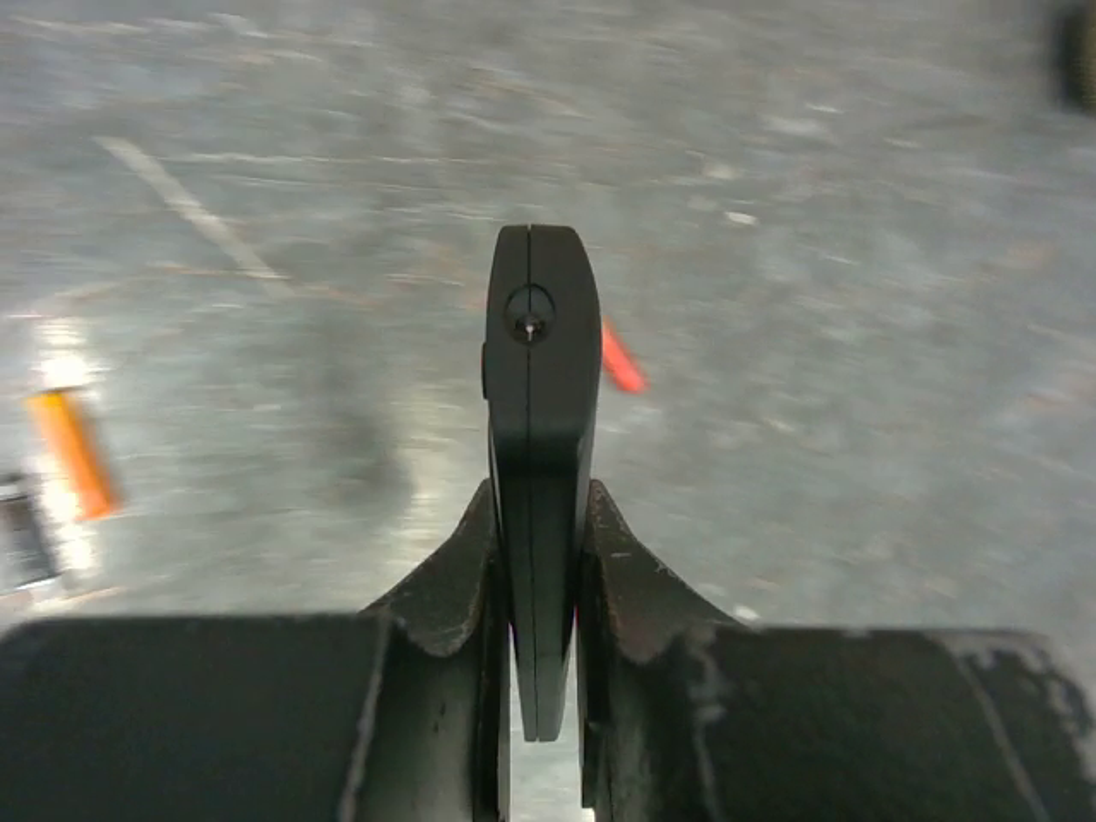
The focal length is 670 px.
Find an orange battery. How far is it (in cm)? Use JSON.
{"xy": [72, 447], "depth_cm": 21.4}
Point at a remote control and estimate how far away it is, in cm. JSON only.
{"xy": [543, 394], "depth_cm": 7.6}
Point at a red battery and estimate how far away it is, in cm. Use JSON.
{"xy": [620, 360], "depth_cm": 29.5}
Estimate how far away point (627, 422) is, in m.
0.310
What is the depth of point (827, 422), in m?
0.366
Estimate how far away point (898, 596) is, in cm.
41.1
